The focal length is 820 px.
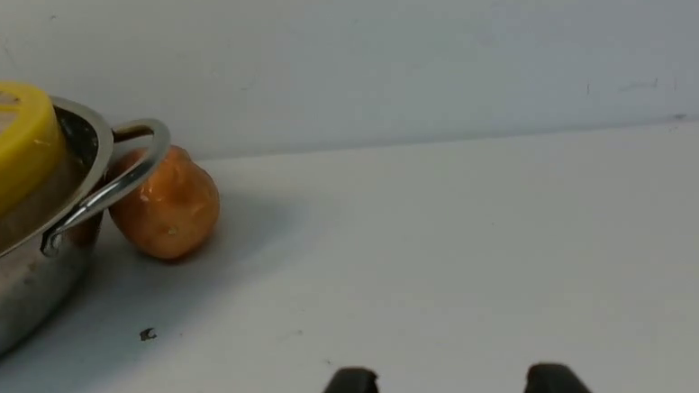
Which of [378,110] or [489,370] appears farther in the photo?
[378,110]

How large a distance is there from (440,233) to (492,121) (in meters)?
0.135

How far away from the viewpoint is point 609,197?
1.586ft

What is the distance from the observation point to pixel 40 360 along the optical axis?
422 mm

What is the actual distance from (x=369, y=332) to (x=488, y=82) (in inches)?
9.09

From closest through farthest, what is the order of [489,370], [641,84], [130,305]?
[489,370] < [130,305] < [641,84]

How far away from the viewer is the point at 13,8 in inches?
22.33

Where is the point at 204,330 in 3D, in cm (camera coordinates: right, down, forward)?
(-7.4, 6.8, 42.5)

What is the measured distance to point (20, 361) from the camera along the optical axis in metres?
0.422

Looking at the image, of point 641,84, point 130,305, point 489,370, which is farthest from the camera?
point 641,84

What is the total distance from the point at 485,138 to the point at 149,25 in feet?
0.789

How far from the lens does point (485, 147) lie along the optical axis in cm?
56.4

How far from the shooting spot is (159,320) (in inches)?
17.18

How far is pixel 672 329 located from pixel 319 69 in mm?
300

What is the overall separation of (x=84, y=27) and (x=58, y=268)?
0.212m

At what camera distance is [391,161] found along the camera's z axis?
562 millimetres

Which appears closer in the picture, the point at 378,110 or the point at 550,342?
the point at 550,342

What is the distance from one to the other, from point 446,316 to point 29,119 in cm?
23.5

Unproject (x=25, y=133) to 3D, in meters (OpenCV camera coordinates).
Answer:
(-0.158, -0.030, 0.419)

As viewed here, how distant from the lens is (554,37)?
21.22 inches

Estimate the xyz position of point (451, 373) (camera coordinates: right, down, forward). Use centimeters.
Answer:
(4.6, 8.1, 36.8)

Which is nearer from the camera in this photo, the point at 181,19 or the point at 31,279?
the point at 31,279

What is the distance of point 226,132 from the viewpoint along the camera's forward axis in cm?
60.2
